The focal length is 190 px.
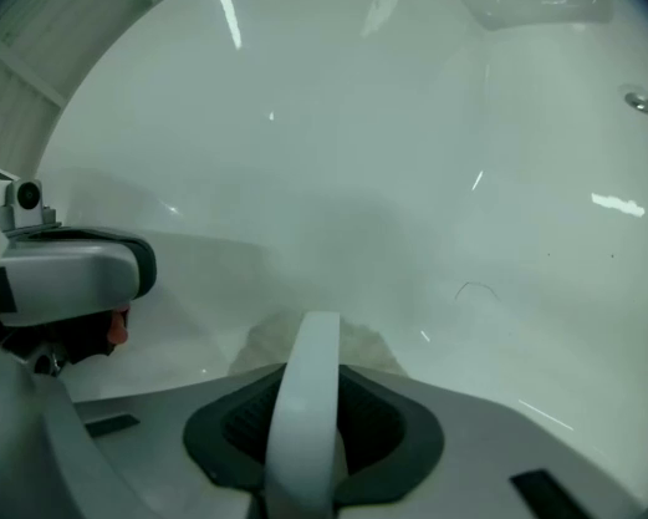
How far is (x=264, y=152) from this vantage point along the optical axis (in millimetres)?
174

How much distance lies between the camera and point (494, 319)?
0.164 m

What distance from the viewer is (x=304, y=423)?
0.200 feet

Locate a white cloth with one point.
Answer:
[367, 347]

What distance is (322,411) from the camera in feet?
0.221
